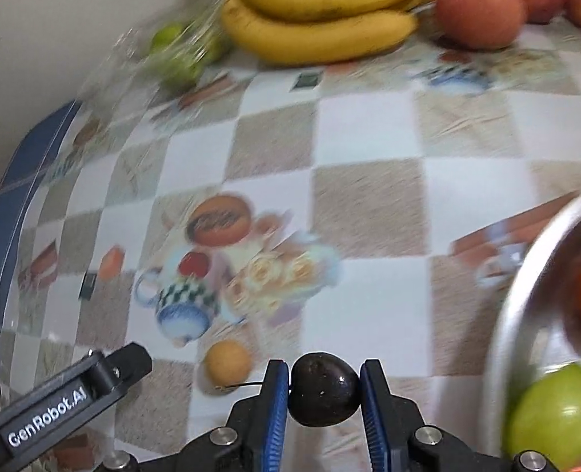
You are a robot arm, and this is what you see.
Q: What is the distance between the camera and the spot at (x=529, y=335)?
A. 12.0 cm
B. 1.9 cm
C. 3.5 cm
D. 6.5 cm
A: A. 12.0 cm
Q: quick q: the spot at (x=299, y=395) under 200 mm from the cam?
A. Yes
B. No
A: A. Yes
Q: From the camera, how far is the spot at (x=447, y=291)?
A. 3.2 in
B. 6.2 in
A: B. 6.2 in
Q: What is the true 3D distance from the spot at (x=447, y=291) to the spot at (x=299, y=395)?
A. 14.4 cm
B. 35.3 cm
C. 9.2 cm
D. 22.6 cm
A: C. 9.2 cm
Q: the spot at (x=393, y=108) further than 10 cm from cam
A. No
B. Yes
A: B. Yes
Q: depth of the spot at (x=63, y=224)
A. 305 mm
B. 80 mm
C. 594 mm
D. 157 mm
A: A. 305 mm
